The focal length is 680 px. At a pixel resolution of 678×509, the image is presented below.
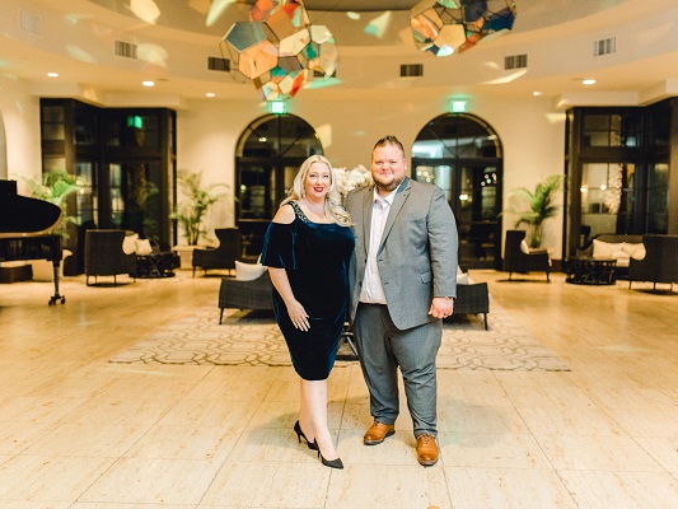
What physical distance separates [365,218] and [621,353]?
3770 millimetres

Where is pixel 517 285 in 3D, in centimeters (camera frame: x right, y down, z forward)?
(308, 54, 1171)

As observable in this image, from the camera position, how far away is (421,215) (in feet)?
11.2

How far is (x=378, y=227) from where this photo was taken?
3.53 metres

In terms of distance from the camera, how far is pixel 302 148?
14.8 metres

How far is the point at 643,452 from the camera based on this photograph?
3.59m

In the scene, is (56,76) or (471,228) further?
(471,228)

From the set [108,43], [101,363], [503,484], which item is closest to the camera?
[503,484]

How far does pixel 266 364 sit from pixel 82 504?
2.78 metres

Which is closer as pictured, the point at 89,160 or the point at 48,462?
the point at 48,462

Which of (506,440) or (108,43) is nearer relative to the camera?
(506,440)

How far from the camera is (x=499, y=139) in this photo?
14.4m

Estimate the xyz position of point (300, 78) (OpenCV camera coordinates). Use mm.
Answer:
(-457, -2112, 8117)

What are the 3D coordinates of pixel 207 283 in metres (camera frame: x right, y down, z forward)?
(-2.27, 0.50, 11.74)

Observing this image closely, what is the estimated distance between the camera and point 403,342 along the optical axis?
3.53 meters

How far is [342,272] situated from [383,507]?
110cm

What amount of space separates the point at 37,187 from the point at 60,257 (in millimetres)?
3354

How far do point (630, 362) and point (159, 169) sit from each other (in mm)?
10864

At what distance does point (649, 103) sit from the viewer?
13.0m

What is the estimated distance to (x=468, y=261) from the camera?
1476 centimetres

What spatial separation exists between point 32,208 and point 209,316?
2.60m

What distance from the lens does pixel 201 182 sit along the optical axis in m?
14.7

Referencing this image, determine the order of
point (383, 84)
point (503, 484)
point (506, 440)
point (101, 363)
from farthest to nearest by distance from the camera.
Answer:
point (383, 84)
point (101, 363)
point (506, 440)
point (503, 484)
